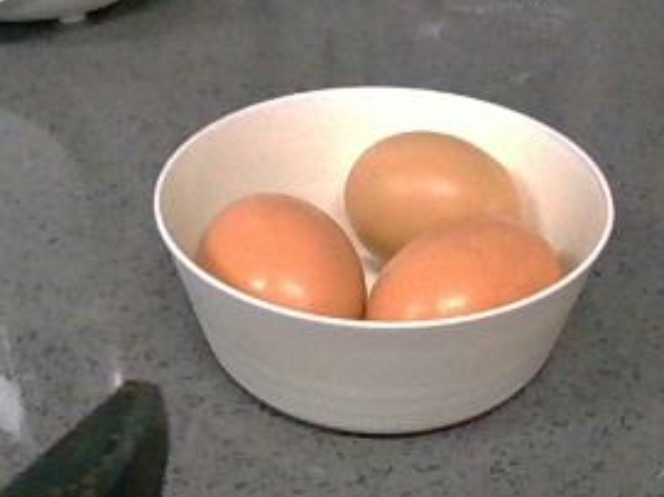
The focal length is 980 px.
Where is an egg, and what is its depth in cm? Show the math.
Pixel: (270, 243)
Opposite edges: (212, 221), (362, 281)
Span in the image = sqrt((362 - 212)**2 + (281 - 221)**2) = 162 px
Real span ~ 4.2 cm
Depth = focal length * real span / span in the image = 980 * 4.2 / 162 = 25.4 cm
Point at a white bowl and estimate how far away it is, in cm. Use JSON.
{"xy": [349, 375], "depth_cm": 21.8}
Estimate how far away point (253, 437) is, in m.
0.241
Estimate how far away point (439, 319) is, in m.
0.222
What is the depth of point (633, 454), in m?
0.238
